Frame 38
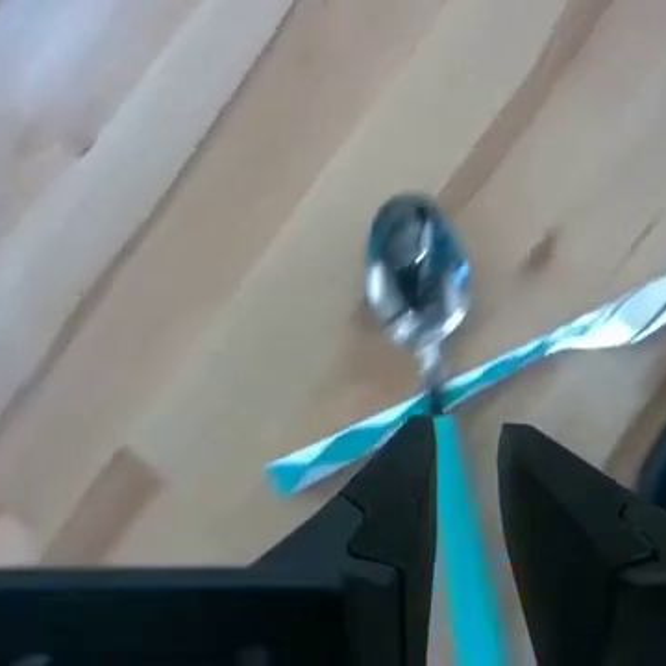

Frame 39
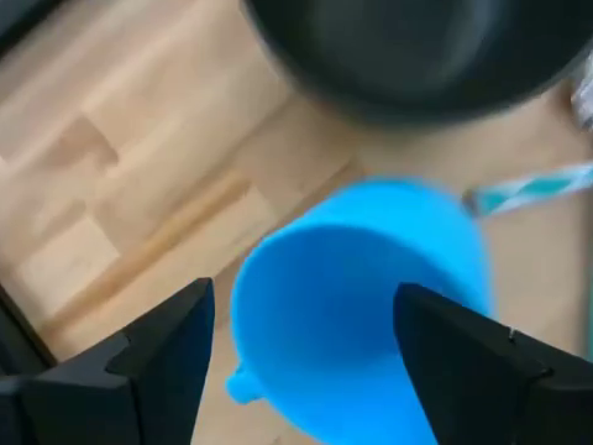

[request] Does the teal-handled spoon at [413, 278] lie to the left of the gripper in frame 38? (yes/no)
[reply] Yes.
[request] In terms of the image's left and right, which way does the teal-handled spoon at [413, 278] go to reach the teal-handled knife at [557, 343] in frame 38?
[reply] Right.
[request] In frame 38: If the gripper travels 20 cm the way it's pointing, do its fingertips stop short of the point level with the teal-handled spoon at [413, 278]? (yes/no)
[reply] No.
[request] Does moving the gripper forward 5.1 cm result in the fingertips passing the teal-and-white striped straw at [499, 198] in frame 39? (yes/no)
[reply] No.
